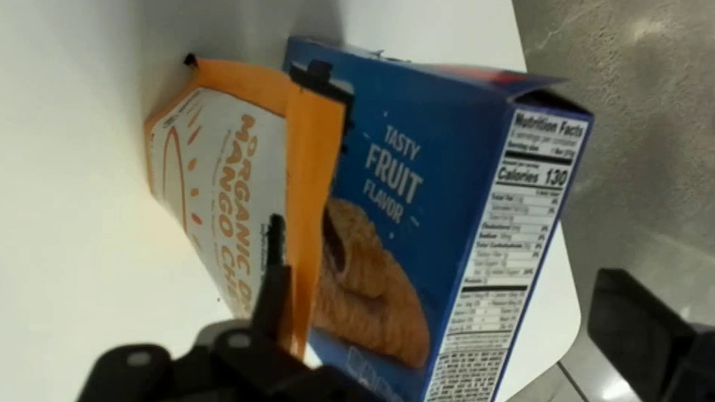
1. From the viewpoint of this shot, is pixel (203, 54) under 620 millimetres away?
Yep.
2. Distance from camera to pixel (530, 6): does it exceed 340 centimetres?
Nope.
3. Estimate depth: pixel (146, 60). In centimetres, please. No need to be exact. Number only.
30
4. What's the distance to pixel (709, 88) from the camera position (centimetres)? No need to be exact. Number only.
194
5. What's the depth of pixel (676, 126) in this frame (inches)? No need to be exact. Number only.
76
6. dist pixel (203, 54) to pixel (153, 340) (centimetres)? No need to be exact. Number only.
19
